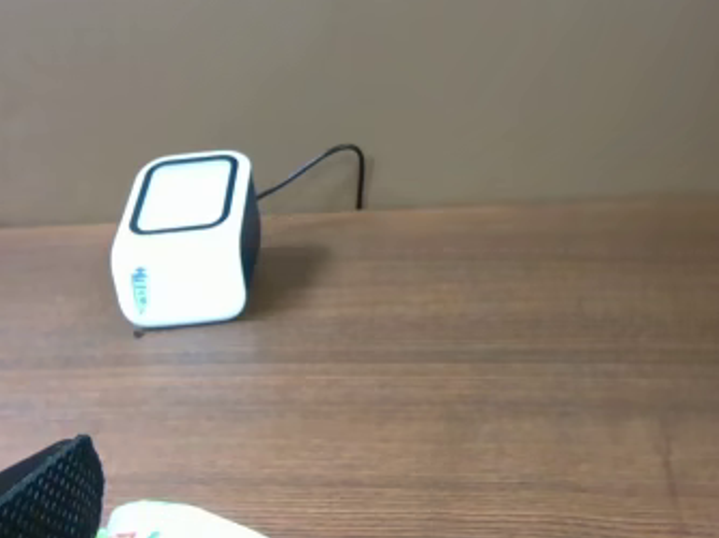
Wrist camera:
- What is the Euclidean distance from the gripper fingertips to the white barcode scanner at <188, 242> in m?
- 0.414 m.
